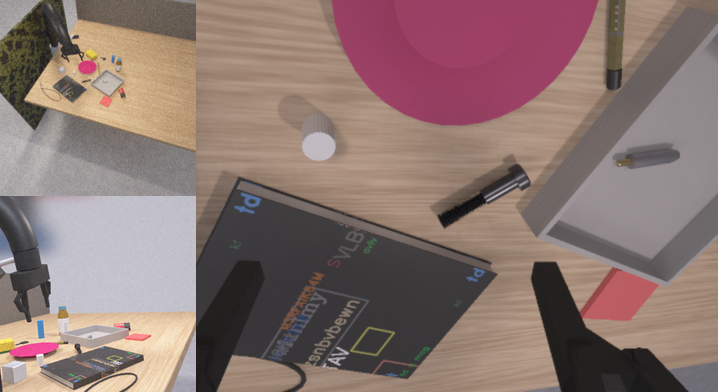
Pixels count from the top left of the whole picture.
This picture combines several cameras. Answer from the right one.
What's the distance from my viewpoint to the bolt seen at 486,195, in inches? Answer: 11.4 inches.
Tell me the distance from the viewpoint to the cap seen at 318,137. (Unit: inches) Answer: 8.5 inches.
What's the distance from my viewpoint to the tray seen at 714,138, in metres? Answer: 0.340 metres.
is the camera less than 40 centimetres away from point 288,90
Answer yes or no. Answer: Yes.
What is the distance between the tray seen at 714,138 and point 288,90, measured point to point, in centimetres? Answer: 31.9 centimetres.
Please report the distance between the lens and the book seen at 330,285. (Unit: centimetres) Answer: 29.5 centimetres.
